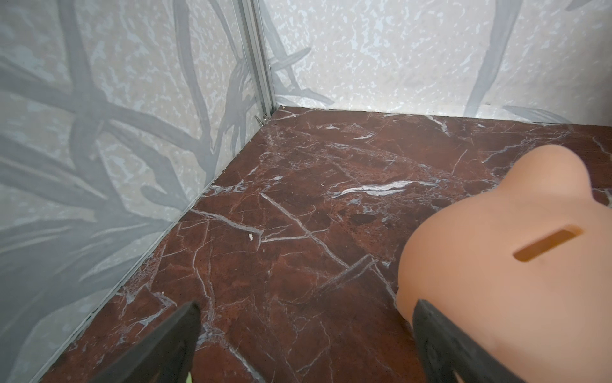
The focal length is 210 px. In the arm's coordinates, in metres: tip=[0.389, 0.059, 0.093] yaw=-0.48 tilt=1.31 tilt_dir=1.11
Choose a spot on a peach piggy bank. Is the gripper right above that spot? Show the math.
Peach piggy bank: pixel (506, 259)
Going straight down, the gripper lands at: (315, 361)
Gap right in the image ≈ 0.088 m
Gap up in the image ≈ 0.012 m
Image right, in the arm's axes = (cos(yaw), sin(yaw)) = (cos(-0.48), sin(-0.48)) = (0.887, -0.462)
Image up, in the arm's axes = (-sin(yaw), cos(yaw)) = (0.462, 0.887)
Move = gap right · image right + gap up · image up = 0.088 · (0.887, -0.462) + 0.012 · (0.462, 0.887) = (0.084, -0.030) m
Goal = tip + move = (0.389, 0.059) + (0.084, -0.030) = (0.473, 0.029) m
Distance to move = √(0.084² + (-0.030)²) = 0.089 m
Lined up (within 0.02 m)? 0.089 ≥ 0.02, so no
